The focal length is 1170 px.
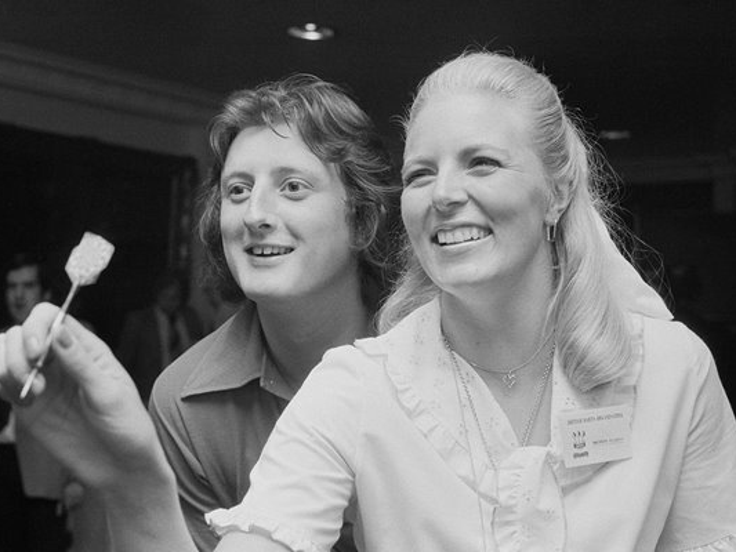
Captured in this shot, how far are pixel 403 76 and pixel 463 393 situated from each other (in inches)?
233

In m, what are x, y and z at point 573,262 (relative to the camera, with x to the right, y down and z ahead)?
(0.32, -0.02, 1.80)

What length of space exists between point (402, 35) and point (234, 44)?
39.2 inches

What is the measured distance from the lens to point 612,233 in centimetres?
204

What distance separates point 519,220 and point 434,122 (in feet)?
0.62

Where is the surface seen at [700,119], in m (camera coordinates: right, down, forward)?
(2.52, -1.19, 8.86)

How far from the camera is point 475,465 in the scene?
1.64 meters

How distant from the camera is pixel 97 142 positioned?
7.40 m

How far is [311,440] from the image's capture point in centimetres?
156

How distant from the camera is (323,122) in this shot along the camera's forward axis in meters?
2.22

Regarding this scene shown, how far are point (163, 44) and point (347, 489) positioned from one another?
5488 millimetres

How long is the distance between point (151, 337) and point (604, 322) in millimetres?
5014

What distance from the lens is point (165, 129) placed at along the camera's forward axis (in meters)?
8.13

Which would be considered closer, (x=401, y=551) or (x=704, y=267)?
(x=401, y=551)

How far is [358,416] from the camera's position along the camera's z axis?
1.61 m

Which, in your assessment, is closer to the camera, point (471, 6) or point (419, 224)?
point (419, 224)

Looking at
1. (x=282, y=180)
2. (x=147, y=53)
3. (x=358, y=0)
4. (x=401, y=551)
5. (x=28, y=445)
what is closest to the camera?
(x=401, y=551)

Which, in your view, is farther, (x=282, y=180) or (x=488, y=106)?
(x=282, y=180)

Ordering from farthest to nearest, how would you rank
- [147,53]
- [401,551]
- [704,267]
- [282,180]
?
[704,267]
[147,53]
[282,180]
[401,551]

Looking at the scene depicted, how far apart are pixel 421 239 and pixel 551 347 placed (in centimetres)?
27

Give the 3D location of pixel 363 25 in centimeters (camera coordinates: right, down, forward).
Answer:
(-2, -132, 613)

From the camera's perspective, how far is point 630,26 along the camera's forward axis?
20.0ft

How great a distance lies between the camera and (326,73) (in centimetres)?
744
